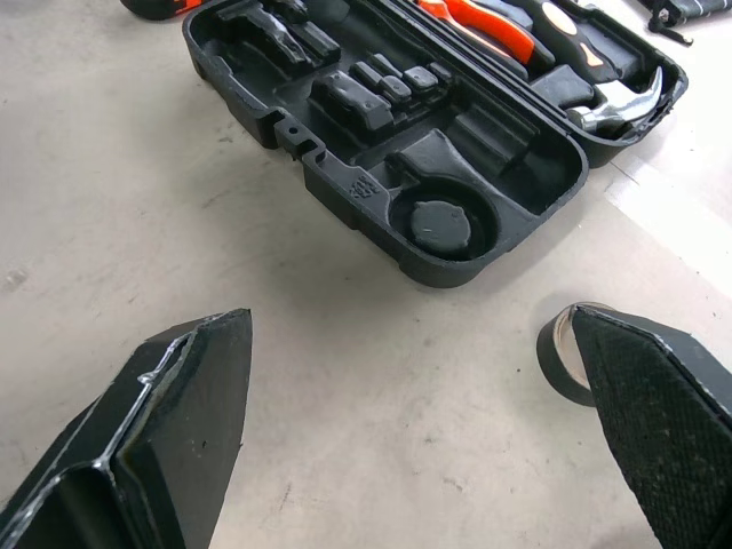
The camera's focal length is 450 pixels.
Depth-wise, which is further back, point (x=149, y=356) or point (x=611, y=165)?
point (x=611, y=165)
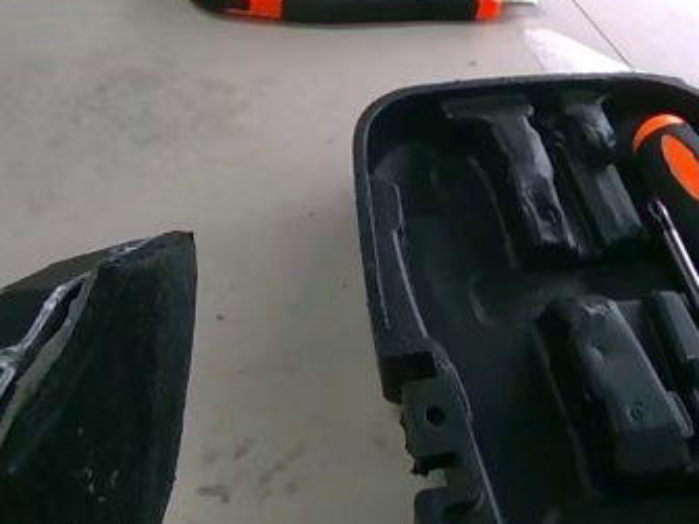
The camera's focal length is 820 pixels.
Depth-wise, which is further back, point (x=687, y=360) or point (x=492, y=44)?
point (x=492, y=44)
